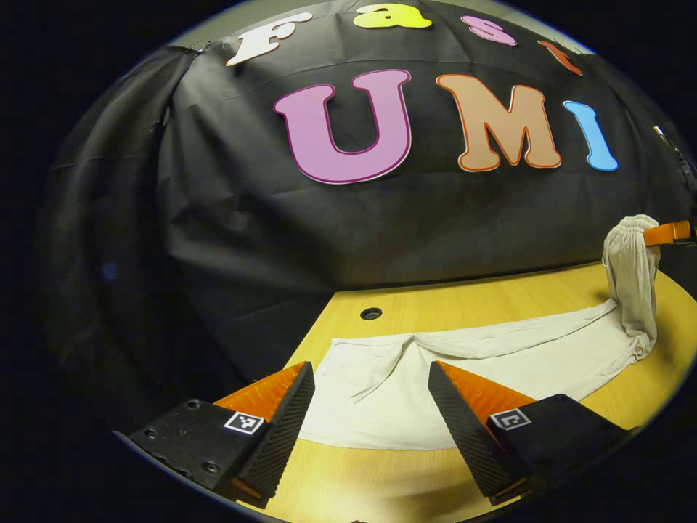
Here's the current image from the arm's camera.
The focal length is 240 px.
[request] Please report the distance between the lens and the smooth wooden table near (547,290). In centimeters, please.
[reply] 41.1 centimeters
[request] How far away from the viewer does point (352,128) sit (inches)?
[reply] 16.9 inches
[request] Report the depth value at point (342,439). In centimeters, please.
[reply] 20.8 centimeters
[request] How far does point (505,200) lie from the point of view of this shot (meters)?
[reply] 0.446 meters
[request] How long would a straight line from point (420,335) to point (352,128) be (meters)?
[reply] 0.502 meters
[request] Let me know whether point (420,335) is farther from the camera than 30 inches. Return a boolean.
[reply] False
